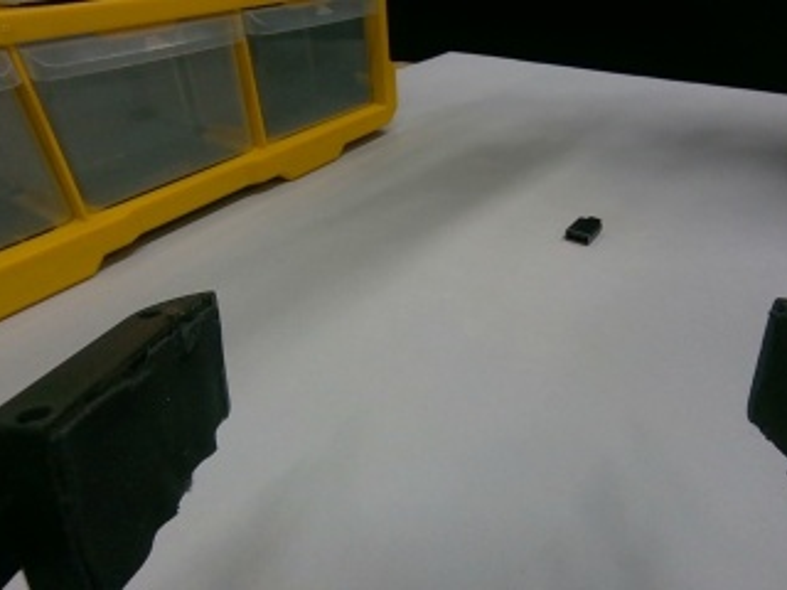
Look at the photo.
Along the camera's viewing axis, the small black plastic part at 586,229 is twelve inches out.
